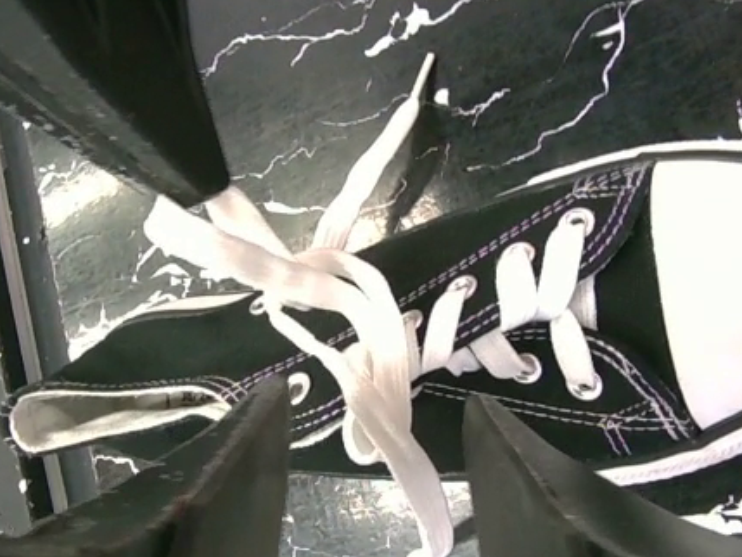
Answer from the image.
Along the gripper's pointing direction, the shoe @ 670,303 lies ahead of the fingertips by 0.027 meters.
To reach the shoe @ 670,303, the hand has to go right.
